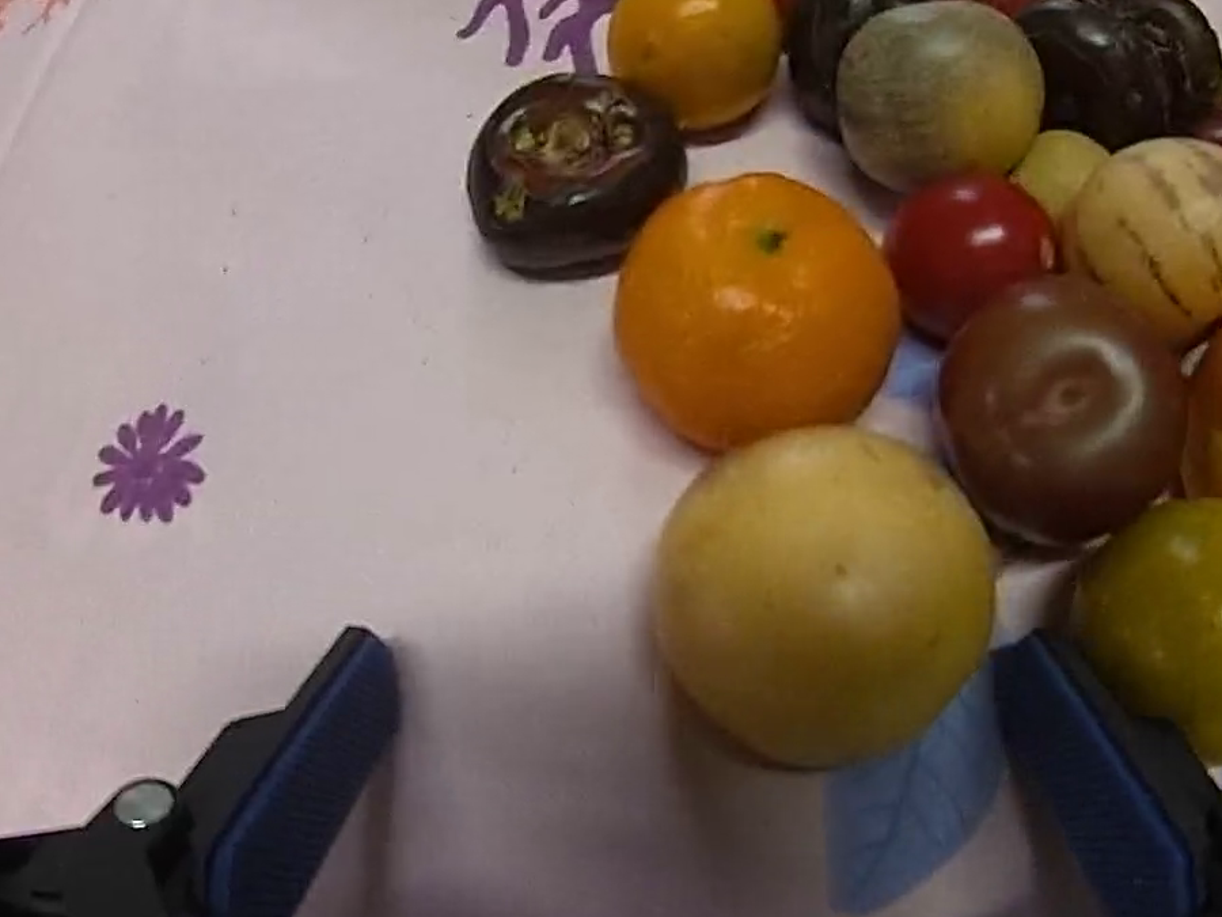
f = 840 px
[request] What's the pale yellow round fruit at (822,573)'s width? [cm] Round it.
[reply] It measures about 4 cm.
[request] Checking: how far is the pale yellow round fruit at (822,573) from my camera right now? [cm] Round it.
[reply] Looks like 10 cm.
